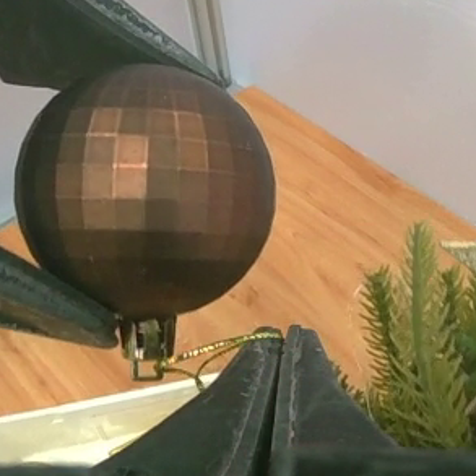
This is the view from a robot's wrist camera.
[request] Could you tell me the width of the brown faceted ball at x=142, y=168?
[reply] 4.5 cm wide.
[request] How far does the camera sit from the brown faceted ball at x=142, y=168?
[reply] The depth is 11.3 cm.
